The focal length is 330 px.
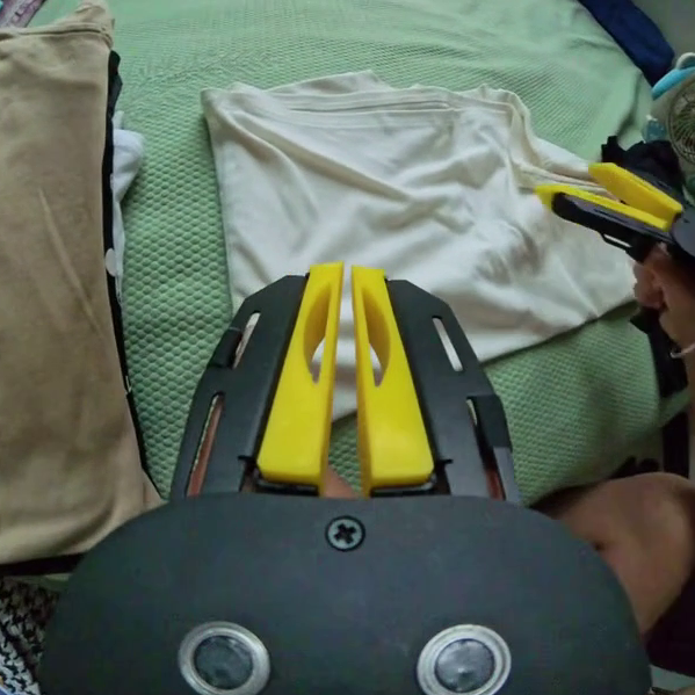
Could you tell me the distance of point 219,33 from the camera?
0.247 meters

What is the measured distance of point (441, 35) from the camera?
0.324 m

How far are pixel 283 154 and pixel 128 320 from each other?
18.1 centimetres

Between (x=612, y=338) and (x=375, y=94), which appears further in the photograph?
(x=612, y=338)

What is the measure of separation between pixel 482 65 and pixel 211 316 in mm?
491

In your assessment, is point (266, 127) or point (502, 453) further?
point (266, 127)

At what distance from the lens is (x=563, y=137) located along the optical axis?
34.5 centimetres

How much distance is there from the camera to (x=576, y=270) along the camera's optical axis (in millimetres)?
311

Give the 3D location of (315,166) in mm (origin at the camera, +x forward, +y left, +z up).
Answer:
(247, 28, 152)

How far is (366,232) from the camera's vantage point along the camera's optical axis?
0.259m

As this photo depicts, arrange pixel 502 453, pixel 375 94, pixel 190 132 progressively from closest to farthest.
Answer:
pixel 502 453, pixel 190 132, pixel 375 94

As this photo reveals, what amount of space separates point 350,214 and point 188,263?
5.42 inches

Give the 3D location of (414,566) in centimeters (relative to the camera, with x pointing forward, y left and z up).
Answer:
(5.0, -1.1, -3.9)

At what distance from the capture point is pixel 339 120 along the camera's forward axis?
0.842 feet

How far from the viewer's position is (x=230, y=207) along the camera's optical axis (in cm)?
23.0

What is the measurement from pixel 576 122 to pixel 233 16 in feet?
1.772

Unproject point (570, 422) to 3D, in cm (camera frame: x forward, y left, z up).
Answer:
(28.8, -22.6, -8.6)

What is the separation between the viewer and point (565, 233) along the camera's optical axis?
1.016 feet

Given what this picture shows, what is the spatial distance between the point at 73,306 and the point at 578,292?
446 mm

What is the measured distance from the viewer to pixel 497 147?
30.6cm

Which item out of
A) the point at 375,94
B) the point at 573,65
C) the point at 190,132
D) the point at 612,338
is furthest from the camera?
the point at 573,65

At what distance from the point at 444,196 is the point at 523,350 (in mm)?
167

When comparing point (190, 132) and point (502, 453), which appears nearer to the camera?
point (502, 453)
